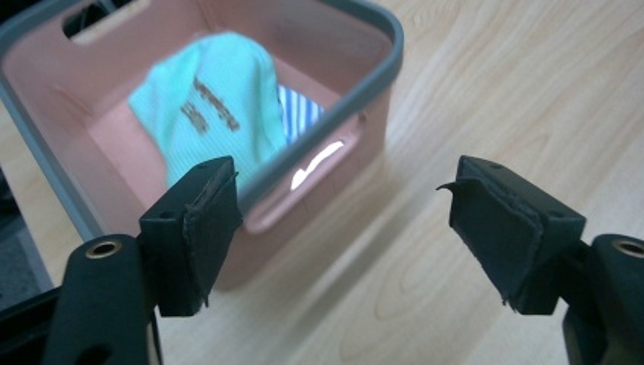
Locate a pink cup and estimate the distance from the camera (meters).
I can't spot any pink cup.
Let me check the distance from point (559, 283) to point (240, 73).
0.23 m
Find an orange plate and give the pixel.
I don't see an orange plate.
